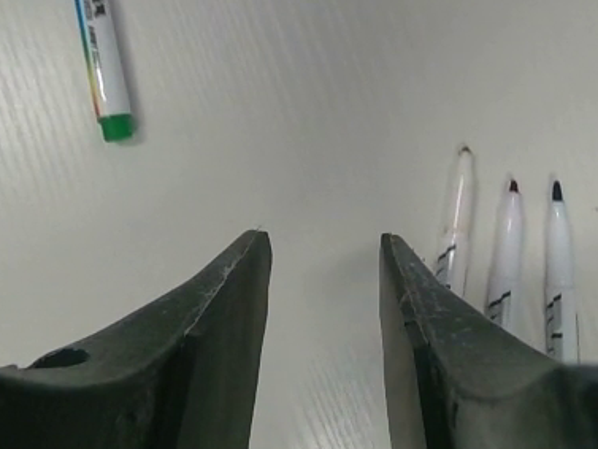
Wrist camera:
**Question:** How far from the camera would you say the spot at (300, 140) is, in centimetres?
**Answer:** It's roughly 20.7 centimetres from the lens.

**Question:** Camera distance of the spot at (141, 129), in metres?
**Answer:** Its depth is about 0.206 metres.

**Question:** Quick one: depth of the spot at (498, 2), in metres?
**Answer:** Depth: 0.205 metres.

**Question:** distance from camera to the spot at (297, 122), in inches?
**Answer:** It's 8.1 inches away.

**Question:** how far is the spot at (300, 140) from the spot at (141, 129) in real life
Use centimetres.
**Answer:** My estimate is 5.2 centimetres.

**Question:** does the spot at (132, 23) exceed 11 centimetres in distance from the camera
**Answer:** Yes.

